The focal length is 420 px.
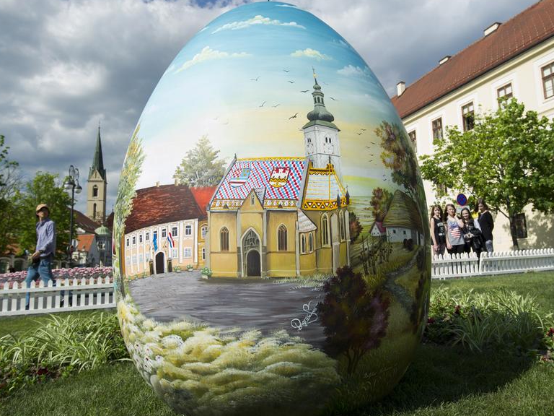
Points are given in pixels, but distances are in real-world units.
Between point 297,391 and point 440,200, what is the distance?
111 ft

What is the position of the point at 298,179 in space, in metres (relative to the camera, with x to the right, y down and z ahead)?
(0.14, -0.19, 2.79)

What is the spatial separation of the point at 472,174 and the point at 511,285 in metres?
19.3

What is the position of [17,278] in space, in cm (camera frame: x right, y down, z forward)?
(-1046, 283, 1735)

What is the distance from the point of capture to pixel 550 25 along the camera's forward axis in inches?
1143

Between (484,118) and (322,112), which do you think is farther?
(484,118)

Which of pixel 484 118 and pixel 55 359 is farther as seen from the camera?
pixel 484 118

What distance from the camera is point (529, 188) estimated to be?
24224 millimetres

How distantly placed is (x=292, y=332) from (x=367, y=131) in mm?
1505

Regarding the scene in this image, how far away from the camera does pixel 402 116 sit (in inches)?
1678

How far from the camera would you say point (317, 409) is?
2942 mm

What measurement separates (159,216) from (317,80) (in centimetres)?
152

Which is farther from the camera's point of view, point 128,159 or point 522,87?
point 522,87

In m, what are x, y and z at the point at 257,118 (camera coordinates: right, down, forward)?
(-0.13, -0.61, 2.85)

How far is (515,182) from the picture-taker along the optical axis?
80.4 feet

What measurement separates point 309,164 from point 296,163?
3.4 inches

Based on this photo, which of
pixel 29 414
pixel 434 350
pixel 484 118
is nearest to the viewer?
pixel 29 414

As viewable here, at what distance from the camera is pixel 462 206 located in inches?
714

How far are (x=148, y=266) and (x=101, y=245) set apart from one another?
36776 mm

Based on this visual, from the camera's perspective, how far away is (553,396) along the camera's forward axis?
3602mm

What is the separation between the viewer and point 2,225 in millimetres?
44497

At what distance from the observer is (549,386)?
3840 millimetres

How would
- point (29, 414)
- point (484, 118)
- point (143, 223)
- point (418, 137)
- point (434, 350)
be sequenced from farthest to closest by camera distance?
point (418, 137), point (484, 118), point (434, 350), point (29, 414), point (143, 223)
